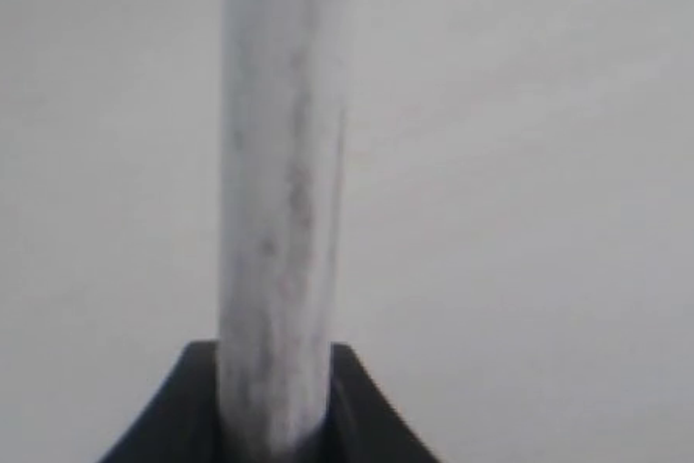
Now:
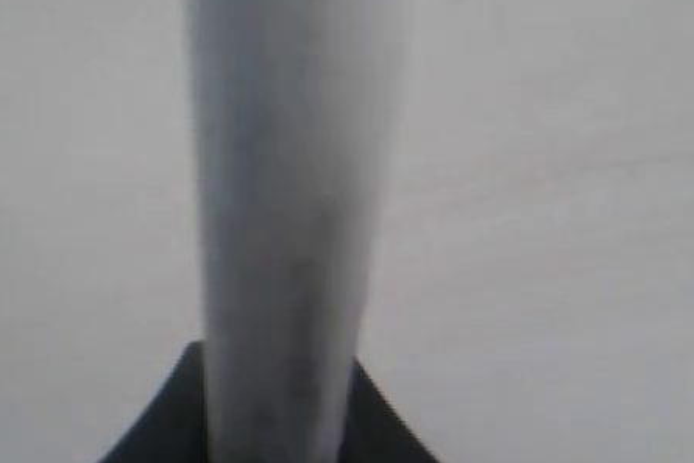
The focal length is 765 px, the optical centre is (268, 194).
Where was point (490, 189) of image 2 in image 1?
[440, 118]
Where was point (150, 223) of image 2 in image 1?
[176, 190]
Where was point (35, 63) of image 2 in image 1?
[79, 66]
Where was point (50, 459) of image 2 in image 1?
[104, 436]
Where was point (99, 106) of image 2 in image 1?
[130, 95]
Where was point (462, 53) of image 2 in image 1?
[400, 11]
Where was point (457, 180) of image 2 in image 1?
[414, 114]
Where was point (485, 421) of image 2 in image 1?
[474, 333]
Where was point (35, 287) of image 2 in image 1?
[85, 264]
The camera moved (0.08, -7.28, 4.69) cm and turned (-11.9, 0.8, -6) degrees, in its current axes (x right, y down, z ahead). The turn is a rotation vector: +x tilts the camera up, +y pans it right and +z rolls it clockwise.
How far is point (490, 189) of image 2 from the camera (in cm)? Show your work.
Match in image 1: (440, 118)
Lens distortion: small
Corrected for the turn = (440, 118) rotated by (11.9, -0.8, 6) degrees = (451, -28)
Disparity in y = -28 - 189 = -217 px
Pixels from centre = -28 - 194 = -222 px
Depth = (focal length · move down - pixels from centre · move ahead) / disparity = (765 · (-7.28) - (-222) · 4.69) / (-217) = (-5569.2 - (-1041.18)) / (-217) = -4528.02 / (-217) = 20.9 cm
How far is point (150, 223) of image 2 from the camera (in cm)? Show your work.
Match in image 1: (176, 190)
Lens distortion: small
Corrected for the turn = (176, 190) rotated by (11.9, -0.8, 6) degrees = (172, 18)
Disparity in y = 18 - 223 = -205 px
Pixels from centre = 18 - 194 = -176 px
Depth = (focal length · move down - pixels from centre · move ahead) / disparity = (765 · (-7.28) - (-176) · 4.69) / (-205) = (-5569.2 - (-825.44)) / (-205) = -4743.76 / (-205) = 23.1 cm
